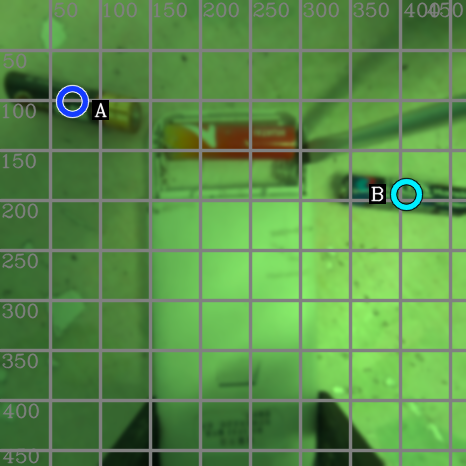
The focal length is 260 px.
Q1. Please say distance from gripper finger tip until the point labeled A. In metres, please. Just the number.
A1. 0.112

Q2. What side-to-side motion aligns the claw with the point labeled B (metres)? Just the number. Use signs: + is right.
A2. 0.058

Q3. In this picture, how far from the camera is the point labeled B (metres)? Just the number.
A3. 0.087

